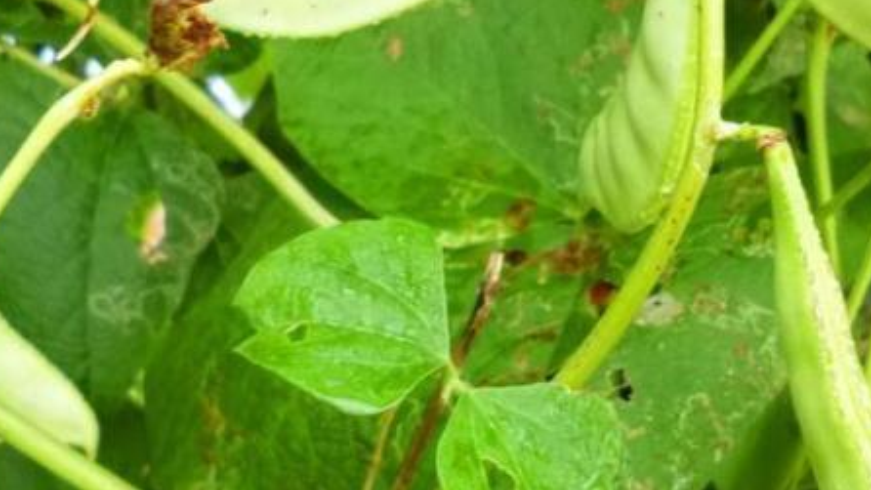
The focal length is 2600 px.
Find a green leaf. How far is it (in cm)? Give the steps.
Position in the image: (463, 92)
Edge pixels: (299, 151), (631, 26)
Size in pixels = √((631 - 299)² + (151 - 26)²) = 355 px
Actual size ≈ 6.0 cm
Distance from the camera = focal length × actual size / size in pixels = 2600 × 6.0 / 355 = 43.9 cm
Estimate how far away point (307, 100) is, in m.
0.432
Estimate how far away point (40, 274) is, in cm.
43.1
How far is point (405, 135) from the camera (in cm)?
43.5
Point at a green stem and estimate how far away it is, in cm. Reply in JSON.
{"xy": [707, 26], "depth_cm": 31.1}
